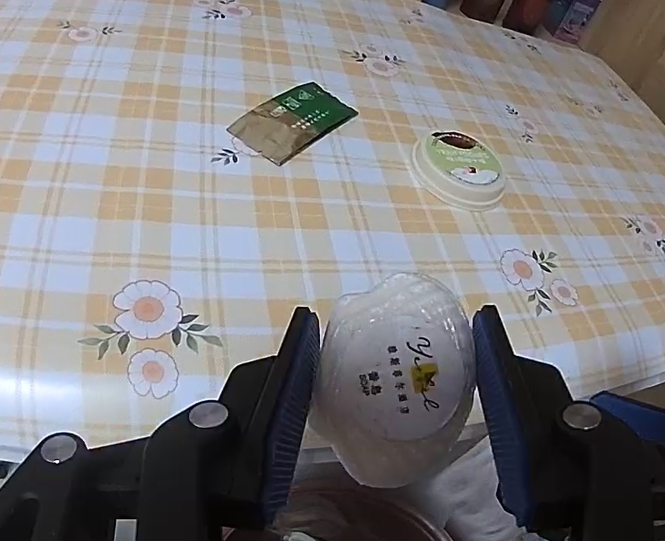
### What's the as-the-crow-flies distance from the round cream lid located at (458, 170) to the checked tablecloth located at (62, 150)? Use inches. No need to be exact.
12 inches

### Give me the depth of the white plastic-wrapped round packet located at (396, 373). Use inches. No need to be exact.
5 inches

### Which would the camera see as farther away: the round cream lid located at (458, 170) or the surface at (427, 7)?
The surface at (427, 7)

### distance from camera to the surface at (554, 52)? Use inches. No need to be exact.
29 inches

